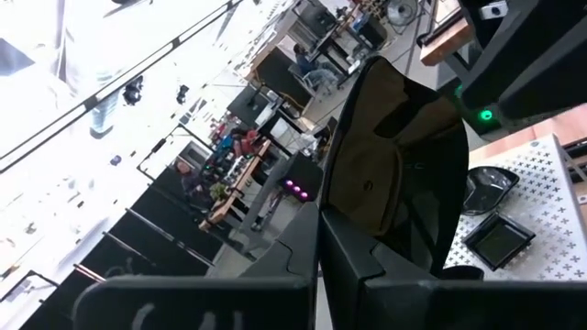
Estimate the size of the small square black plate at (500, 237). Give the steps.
True size ≈ 6.1 cm
Edge pixels: (479, 257), (517, 222)
Apparent size = √((517 - 479)² + (257 - 222)²) = 52 px
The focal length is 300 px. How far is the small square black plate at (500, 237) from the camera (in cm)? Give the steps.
Distance = focal length × true size / apparent size = 300 × 6.1 / 52 = 35.2 cm
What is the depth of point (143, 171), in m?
3.788
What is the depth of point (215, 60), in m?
4.793
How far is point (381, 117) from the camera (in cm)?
11.5
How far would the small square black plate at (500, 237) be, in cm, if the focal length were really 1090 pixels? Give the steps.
Distance = focal length × true size / apparent size = 1090 × 6.1 / 52 = 127.9 cm
